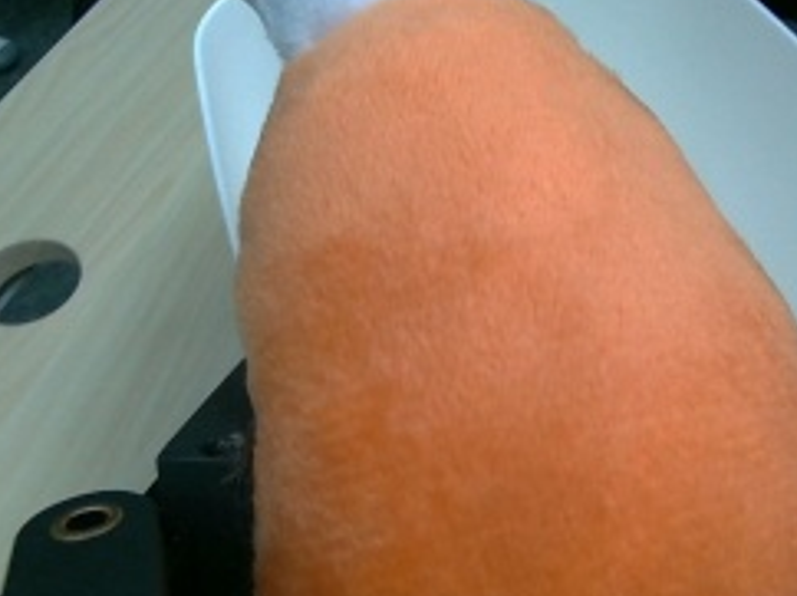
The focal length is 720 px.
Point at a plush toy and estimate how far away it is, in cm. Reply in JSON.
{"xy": [571, 535], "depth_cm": 6.2}
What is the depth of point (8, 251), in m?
0.347
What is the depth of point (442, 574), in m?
0.061
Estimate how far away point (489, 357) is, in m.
0.064
